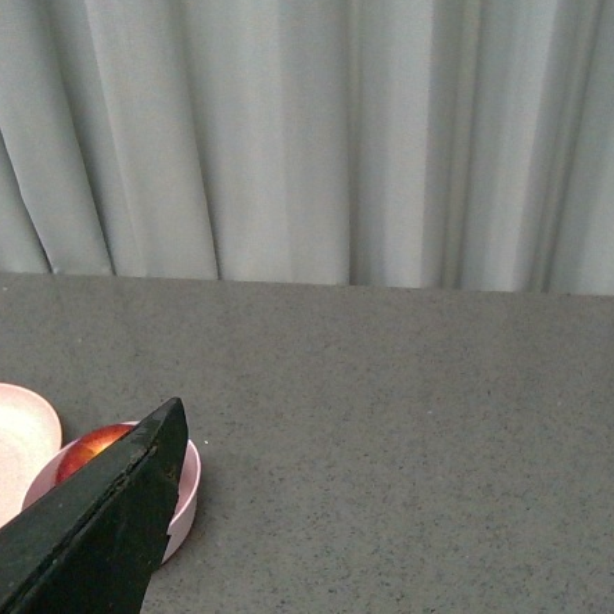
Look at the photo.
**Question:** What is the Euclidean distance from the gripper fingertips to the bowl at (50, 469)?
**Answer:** 39.6 cm

